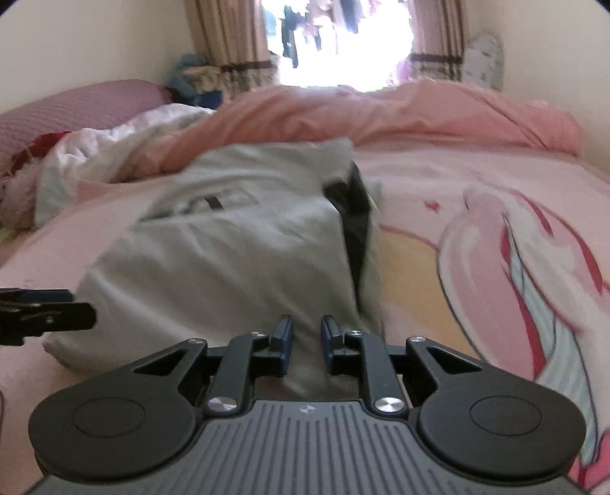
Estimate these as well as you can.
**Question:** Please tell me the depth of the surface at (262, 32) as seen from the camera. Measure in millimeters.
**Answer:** 1790

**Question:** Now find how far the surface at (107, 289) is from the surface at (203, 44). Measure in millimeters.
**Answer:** 2912

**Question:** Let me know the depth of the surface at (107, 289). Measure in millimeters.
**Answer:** 172

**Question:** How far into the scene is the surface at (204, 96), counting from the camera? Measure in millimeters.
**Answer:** 1951

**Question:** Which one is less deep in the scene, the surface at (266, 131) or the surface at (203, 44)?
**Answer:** surface at (266, 131)

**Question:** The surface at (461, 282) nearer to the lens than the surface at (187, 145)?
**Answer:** Yes.

